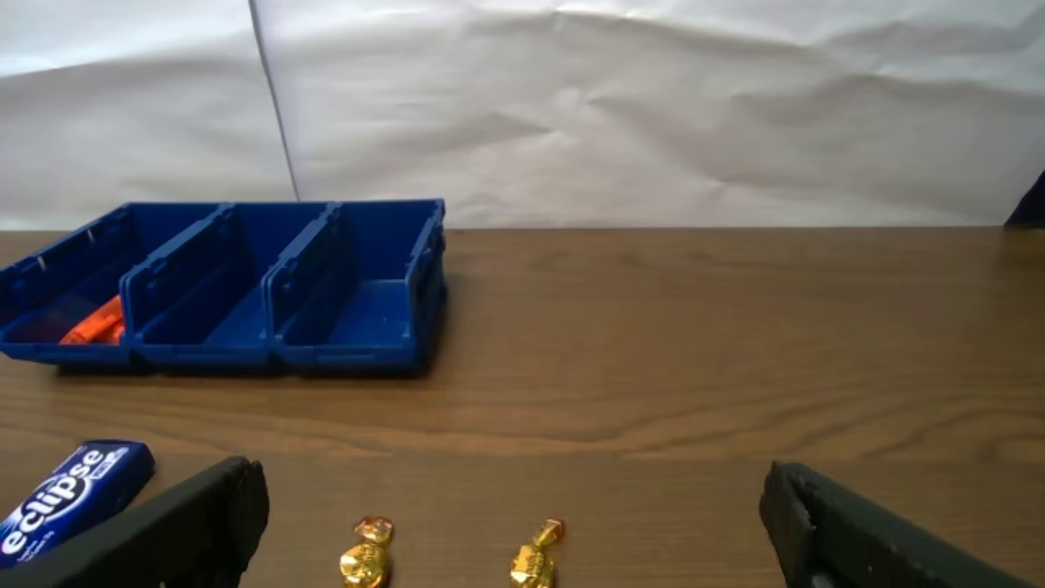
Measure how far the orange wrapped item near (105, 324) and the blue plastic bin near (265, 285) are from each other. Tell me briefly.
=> Roughly 15.5 cm in a straight line.
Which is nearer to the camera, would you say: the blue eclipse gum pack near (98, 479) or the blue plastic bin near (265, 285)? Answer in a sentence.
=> The blue eclipse gum pack is closer.
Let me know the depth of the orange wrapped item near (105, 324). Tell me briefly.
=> 39.7 cm, roughly.
